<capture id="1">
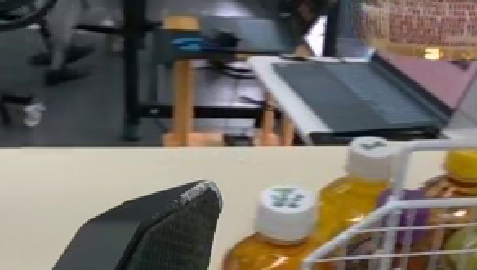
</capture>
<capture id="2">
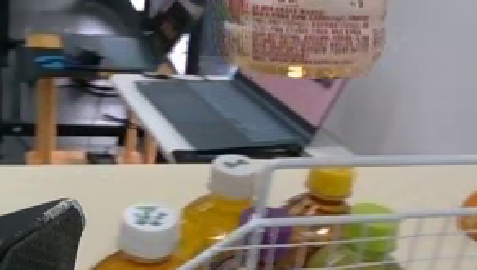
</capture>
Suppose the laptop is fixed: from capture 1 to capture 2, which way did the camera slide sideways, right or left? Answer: Right
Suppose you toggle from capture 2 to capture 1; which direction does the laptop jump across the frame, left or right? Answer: Right
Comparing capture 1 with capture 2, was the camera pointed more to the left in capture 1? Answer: Yes
